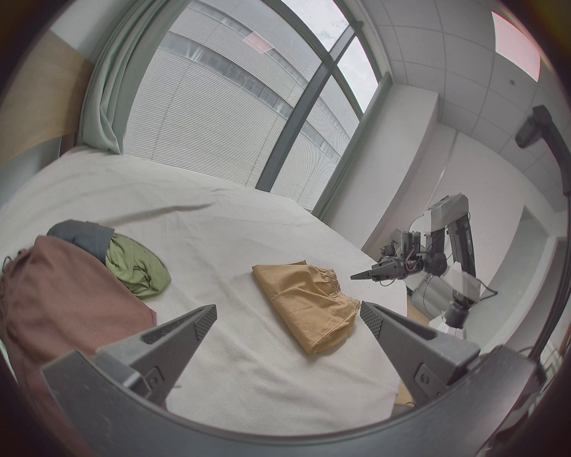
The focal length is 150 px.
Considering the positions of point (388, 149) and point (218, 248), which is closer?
point (218, 248)

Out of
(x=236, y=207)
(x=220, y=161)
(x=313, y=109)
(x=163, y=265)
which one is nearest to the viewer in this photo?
(x=163, y=265)

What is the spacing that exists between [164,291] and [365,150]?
8.226 ft

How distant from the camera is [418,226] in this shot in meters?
1.992

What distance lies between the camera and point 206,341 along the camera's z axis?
192 mm

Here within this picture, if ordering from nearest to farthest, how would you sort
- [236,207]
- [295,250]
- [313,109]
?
[295,250] < [236,207] < [313,109]

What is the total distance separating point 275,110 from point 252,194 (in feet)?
2.784

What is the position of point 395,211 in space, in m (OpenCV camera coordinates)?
(1.836, -0.293, 2.228)

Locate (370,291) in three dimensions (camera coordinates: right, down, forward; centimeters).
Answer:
(37.2, 27.3, 59.6)

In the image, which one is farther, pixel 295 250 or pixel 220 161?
pixel 220 161

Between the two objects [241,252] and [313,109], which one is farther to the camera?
[313,109]

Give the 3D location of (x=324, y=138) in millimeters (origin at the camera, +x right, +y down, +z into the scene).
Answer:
(479, -1100, 1687)

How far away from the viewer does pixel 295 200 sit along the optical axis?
1995mm

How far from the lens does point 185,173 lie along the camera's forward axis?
2.781ft

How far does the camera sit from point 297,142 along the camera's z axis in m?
1.491

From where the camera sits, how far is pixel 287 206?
1.342m

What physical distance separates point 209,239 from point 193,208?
0.194 m

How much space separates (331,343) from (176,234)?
45.8cm

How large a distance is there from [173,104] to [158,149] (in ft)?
1.047

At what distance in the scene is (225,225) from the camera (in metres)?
0.529

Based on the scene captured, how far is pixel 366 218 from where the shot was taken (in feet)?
6.445

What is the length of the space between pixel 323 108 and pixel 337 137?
0.470m

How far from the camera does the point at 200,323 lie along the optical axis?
0.232ft
